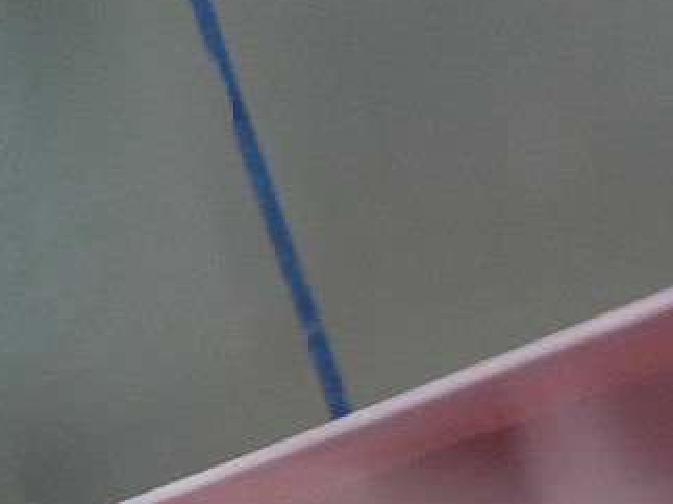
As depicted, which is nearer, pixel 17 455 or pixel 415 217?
pixel 415 217

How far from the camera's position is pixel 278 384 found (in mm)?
393

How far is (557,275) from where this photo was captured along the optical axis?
1.118ft

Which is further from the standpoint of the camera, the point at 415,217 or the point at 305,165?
the point at 305,165

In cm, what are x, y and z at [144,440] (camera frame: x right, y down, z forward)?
(-8.3, 8.3, 42.3)

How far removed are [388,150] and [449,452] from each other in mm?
119

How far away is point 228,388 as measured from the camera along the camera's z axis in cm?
40.5

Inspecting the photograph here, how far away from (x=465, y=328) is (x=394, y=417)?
0.193 feet

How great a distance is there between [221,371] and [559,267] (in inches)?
5.95

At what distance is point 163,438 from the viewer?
1.372ft

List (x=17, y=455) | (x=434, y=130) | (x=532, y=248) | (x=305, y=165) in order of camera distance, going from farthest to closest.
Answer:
(x=17, y=455), (x=305, y=165), (x=434, y=130), (x=532, y=248)

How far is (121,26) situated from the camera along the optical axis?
0.454m

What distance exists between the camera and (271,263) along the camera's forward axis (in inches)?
15.78

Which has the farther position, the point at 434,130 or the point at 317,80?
the point at 317,80

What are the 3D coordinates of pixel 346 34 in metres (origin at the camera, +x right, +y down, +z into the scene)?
(0.005, -0.086, 0.395)

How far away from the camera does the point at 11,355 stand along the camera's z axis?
46.6cm

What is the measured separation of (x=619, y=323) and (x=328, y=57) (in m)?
0.174

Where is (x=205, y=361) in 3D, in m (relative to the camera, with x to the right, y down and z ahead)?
(-0.055, 0.047, 0.412)

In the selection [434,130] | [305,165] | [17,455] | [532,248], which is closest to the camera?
[532,248]

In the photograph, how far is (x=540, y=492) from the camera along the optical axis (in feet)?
1.085

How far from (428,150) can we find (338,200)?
4.2 cm

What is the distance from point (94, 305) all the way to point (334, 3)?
0.170 metres

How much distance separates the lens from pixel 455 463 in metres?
0.348
